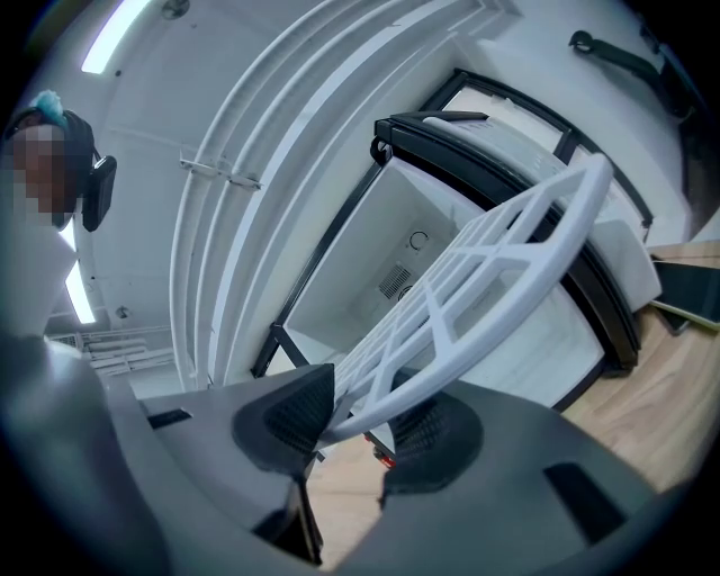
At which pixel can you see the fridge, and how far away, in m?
(426, 224), 0.372 m

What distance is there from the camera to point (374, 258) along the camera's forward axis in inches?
15.40

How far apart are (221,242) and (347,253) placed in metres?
0.920

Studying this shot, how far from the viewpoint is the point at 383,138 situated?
7.02 inches

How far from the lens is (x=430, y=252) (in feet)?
1.239

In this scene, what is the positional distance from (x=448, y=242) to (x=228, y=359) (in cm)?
228.7

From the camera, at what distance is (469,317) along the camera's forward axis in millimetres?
345

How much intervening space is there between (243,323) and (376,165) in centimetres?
151.6

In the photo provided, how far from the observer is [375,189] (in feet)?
0.745

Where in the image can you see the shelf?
(485, 271)

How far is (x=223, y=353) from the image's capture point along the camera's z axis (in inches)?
56.16

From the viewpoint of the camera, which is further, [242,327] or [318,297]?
[242,327]

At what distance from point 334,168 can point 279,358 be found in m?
1.620

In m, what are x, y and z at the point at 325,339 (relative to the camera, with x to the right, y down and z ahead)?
(-0.079, 0.127, 0.366)

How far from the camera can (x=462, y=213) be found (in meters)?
0.190

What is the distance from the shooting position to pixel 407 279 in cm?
40.8

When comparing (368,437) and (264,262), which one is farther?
(264,262)

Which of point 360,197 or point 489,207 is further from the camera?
point 360,197

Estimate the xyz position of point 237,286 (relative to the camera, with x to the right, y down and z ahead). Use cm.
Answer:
(-91.7, 2.4, 110.2)
